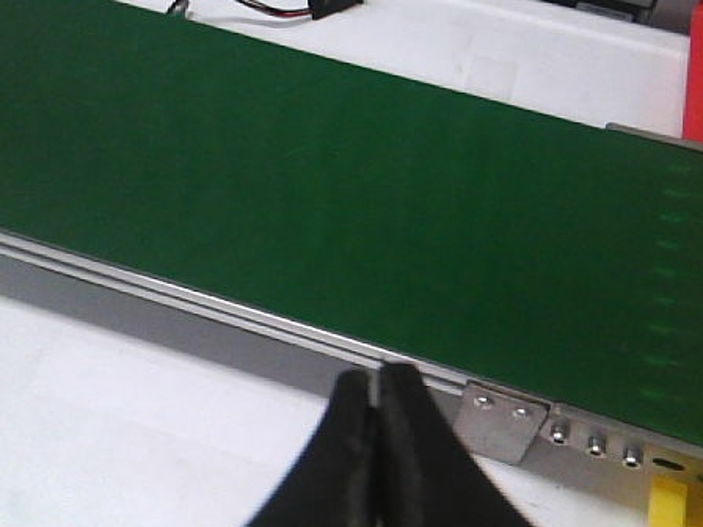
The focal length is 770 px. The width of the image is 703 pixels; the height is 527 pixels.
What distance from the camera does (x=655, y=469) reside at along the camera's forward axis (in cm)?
30.6

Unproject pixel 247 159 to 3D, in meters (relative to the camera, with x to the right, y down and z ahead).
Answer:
(-0.049, -0.049, 0.362)

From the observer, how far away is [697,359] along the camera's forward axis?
312mm

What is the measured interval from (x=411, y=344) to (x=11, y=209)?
0.185 metres

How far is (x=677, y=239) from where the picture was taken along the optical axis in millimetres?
342

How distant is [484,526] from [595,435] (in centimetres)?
24.5

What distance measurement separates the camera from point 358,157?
0.364 metres

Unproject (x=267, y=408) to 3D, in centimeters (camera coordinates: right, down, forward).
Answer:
(-4.0, 6.8, 37.3)

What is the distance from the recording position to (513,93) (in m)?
0.479

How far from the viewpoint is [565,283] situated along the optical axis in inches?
13.00

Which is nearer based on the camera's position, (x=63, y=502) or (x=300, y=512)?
(x=300, y=512)

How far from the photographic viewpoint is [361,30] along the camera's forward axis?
0.509 metres

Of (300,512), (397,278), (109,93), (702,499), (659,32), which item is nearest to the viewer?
(300,512)

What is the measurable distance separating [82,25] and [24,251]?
13.5 centimetres

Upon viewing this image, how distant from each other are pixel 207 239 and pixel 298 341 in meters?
0.060

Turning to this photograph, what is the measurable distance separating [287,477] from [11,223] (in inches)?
11.59

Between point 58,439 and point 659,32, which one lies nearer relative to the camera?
point 58,439

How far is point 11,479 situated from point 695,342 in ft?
0.981

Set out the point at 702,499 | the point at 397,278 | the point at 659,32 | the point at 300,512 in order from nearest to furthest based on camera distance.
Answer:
the point at 300,512 < the point at 397,278 < the point at 702,499 < the point at 659,32

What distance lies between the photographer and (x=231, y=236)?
0.339 meters

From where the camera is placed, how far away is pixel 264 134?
0.370 m

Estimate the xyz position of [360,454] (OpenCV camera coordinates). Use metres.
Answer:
(0.001, 0.021, 0.089)

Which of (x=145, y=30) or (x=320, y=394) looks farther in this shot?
(x=145, y=30)
